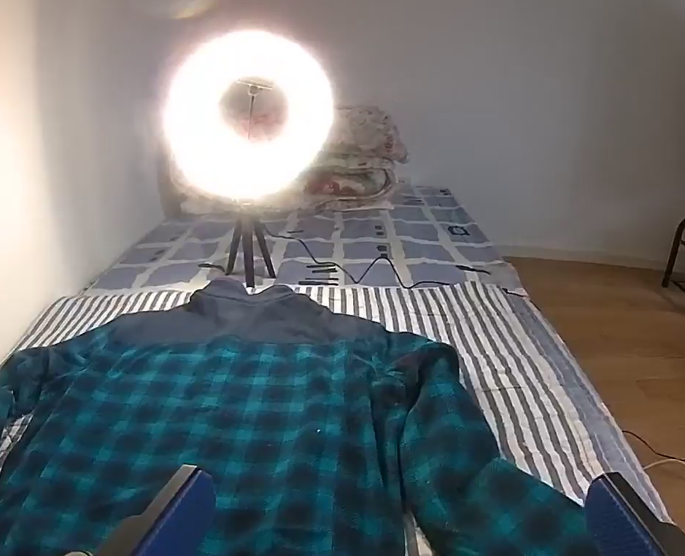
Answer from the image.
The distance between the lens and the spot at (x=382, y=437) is 45 cm.
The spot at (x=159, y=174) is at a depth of 145 cm.
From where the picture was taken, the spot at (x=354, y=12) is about 159 cm away.
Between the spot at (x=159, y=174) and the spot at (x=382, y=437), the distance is 133 cm.
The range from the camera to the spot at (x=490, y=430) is 44 cm.
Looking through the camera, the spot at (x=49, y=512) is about 30 cm away.
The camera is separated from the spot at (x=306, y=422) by 46 cm.
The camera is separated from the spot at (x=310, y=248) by 103 cm.
